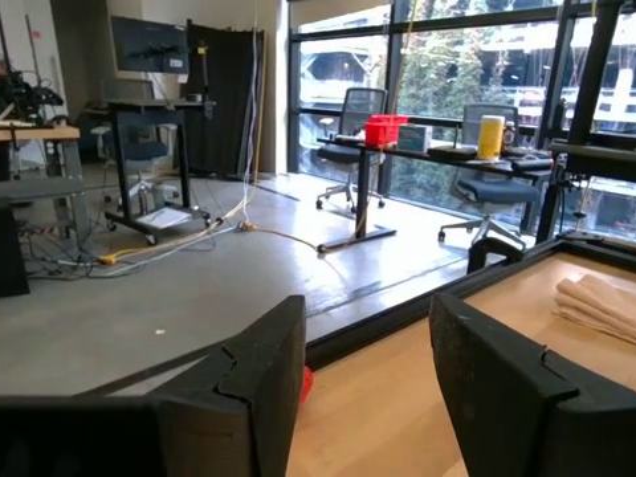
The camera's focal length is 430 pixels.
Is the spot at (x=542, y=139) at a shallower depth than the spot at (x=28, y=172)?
No
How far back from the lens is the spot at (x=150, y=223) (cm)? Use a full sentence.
In this image, the depth of the spot at (x=150, y=223) is roughly 307 cm.
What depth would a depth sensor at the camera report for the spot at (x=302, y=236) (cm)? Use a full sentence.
The estimated depth of the spot at (x=302, y=236) from the camera is 335 cm.
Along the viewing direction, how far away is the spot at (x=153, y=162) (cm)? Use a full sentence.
Looking through the camera, the spot at (x=153, y=162) is about 350 cm away.
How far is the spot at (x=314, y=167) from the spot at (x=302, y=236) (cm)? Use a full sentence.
The straight-line distance between the spot at (x=314, y=167) and the spot at (x=302, y=236) is 188 cm.
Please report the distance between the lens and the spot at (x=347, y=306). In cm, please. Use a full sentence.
The estimated depth of the spot at (x=347, y=306) from the camera is 229 cm.
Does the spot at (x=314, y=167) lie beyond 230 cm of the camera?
Yes
